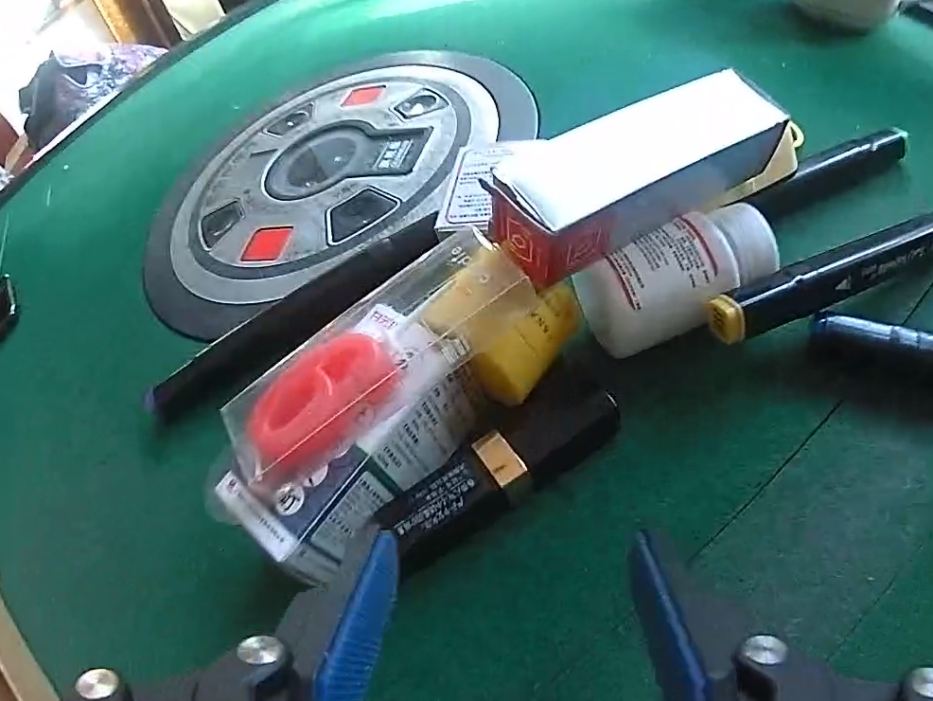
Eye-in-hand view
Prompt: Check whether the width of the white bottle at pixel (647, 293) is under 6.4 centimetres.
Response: Yes

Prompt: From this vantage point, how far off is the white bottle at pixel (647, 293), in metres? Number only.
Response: 0.157

